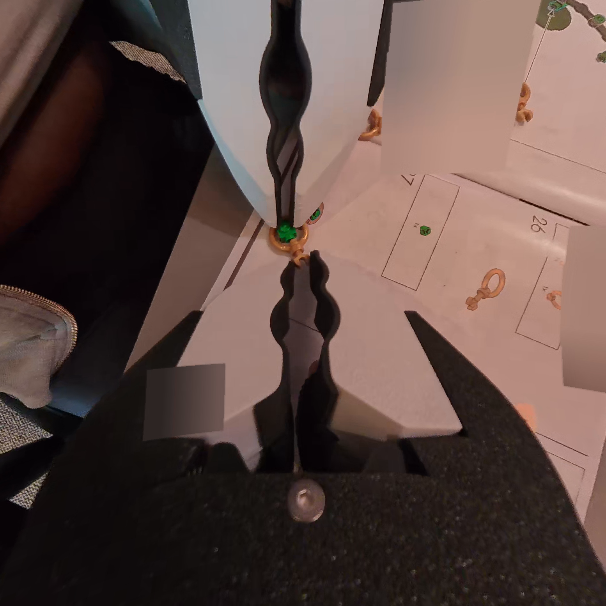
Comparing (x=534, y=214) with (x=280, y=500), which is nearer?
(x=280, y=500)

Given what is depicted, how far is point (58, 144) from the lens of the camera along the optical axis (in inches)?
7.29

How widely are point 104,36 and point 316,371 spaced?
263mm

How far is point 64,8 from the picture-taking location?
15.3 cm

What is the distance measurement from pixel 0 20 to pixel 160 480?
0.645 ft

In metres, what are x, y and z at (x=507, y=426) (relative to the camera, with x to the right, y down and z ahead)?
(0.042, 0.025, 0.065)

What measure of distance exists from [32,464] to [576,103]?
1.726 feet

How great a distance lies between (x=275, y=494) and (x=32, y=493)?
105.0 cm

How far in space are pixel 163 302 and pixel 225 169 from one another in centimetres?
7.2

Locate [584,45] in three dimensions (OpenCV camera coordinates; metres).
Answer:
(0.155, -0.142, 0.161)

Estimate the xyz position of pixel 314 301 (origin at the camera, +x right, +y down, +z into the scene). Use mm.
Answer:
(5, -2, 143)

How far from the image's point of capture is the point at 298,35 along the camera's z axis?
0.098 meters

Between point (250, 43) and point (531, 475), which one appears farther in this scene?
point (250, 43)

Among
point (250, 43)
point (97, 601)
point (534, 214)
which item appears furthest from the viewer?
point (534, 214)

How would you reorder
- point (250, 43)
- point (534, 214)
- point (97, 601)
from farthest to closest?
1. point (534, 214)
2. point (250, 43)
3. point (97, 601)

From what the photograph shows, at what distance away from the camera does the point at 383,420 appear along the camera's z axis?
6.7 cm

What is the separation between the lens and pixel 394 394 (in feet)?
0.234

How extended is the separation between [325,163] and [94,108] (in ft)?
0.586

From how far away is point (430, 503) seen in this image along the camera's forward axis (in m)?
0.051

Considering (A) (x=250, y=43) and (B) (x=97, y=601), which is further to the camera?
(A) (x=250, y=43)

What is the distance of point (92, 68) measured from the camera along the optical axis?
0.192 m

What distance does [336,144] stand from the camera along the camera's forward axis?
0.379ft

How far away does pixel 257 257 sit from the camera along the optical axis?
0.484ft
